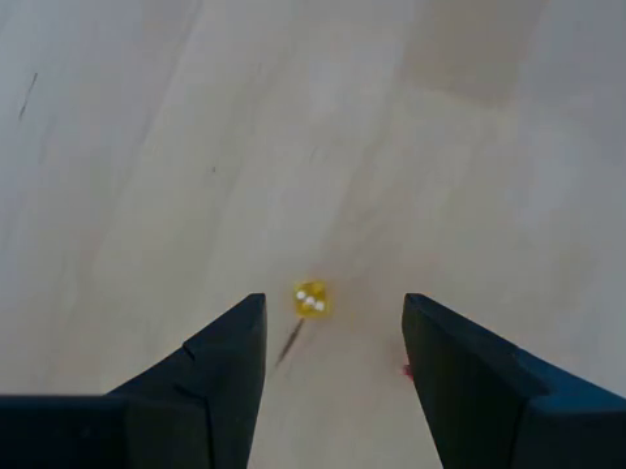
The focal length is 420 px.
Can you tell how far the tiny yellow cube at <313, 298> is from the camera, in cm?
20.9 cm or so.
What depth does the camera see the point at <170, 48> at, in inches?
The point at <170, 48> sits about 8.5 in away.
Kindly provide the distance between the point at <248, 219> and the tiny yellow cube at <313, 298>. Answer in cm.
That's roughly 5.1 cm.
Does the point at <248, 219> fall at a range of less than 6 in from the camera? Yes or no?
No
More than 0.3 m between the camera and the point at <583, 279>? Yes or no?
No
